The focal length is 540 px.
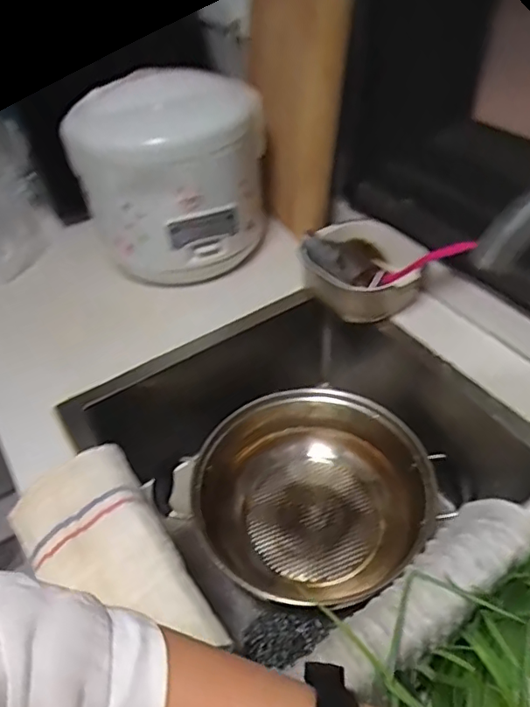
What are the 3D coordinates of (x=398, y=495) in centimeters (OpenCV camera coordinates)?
(17.0, 18.2, 69.5)

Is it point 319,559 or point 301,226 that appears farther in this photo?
point 301,226

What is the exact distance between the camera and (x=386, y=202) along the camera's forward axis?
29.95 inches

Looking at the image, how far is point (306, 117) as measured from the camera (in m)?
0.798

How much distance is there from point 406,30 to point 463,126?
0.142m

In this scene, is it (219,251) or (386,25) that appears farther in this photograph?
(219,251)

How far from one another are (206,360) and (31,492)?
273 mm

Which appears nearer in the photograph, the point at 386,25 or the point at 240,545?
the point at 386,25

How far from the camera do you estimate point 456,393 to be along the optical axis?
25.79 inches

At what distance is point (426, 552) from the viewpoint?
564mm

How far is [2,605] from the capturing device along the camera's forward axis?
0.257 meters

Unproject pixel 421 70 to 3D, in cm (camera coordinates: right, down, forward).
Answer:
(19.9, -35.9, 69.0)

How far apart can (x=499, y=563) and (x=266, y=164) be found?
620 millimetres

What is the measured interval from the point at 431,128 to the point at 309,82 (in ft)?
0.600

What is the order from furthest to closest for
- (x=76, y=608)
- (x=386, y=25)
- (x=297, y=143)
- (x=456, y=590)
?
1. (x=297, y=143)
2. (x=386, y=25)
3. (x=456, y=590)
4. (x=76, y=608)

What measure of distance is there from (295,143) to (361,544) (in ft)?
1.908

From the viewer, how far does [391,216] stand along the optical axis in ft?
2.536

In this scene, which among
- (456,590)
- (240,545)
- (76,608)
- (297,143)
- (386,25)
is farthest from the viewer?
(297,143)

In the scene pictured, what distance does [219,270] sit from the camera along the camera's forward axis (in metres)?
0.822

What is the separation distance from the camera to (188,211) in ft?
2.367

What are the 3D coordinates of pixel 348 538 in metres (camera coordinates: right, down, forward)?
(0.110, 0.243, 0.716)

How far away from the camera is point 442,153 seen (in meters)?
0.739

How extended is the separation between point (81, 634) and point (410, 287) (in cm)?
58.3
